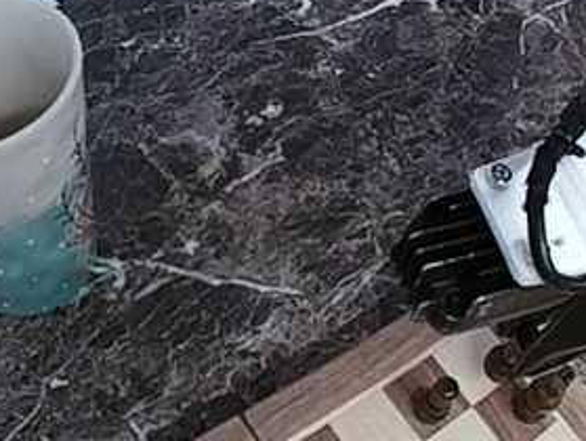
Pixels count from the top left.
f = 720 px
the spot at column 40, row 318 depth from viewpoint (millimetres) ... 342
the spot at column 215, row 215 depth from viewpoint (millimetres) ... 388
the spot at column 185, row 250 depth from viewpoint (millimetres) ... 374
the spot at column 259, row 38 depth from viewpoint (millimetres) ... 472
